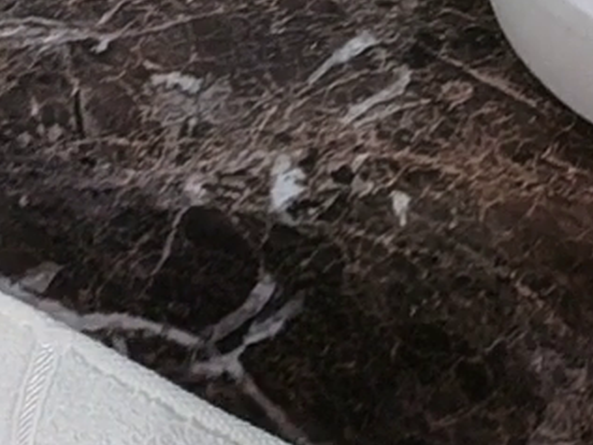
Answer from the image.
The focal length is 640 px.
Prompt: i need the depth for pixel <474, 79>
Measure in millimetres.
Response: 170 millimetres

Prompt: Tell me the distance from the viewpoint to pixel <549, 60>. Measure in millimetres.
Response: 136 millimetres

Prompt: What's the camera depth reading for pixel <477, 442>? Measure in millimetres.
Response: 145 millimetres

